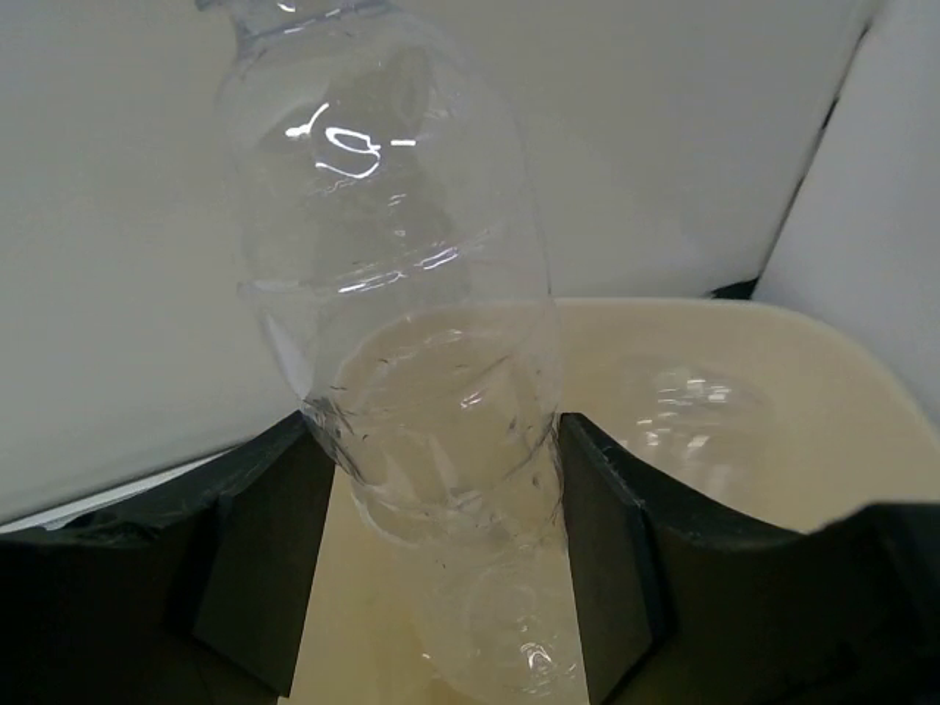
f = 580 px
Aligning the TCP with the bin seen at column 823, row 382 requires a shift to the right.
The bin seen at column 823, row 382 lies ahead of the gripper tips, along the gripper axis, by 5.3 centimetres.
